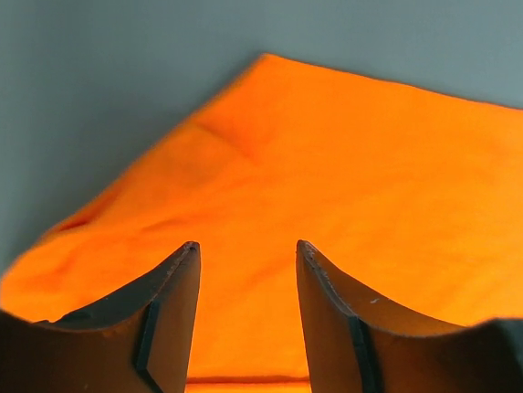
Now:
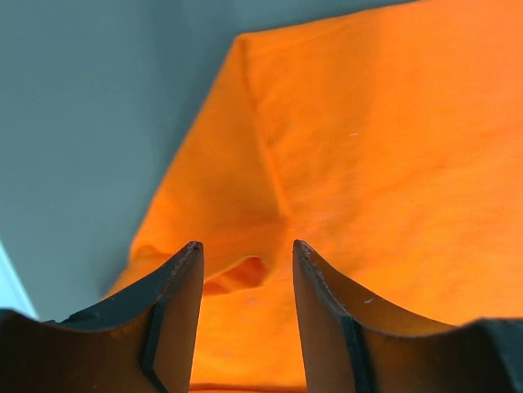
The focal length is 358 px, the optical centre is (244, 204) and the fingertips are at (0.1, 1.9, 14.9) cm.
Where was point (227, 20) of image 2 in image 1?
[260, 39]
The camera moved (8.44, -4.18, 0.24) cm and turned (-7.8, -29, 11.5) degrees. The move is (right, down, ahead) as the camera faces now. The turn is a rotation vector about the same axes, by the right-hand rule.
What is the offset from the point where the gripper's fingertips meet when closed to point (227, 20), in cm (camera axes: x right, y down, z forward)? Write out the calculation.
Same point in image 1: (260, 39)
Lens distortion: small
Corrected for the turn = (260, 39) rotated by (7.8, 29, -11.5) degrees = (422, -77)
Parallax in x = 422 - 227 = 195 px
Pixels from centre = 422 - 244 = 178 px
Depth = (focal length × move right - pixels from centre × move ahead) / parallax = (358 × 8.44 - 178 × 0.24) / 195 = (3021.52 - 42.72) / 195 = 2978.8 / 195 = 15.3 cm
Right of the camera = (x - centre x) × depth / focal length = (227 - 244) × 15.3 / 358 = -0.7 cm
Down from the camera = (y - centre y) × depth / focal length = (20 - 204) × 15.3 / 358 = -7.9 cm
From the fingertips = (right, down, depth) - fingertips = (-0.7, -7.9, 15.3) - (0.1, 1.9, 14.9) = (-0.8, -9.8, 0.4) cm
Would closing now pinch that exact spot? no
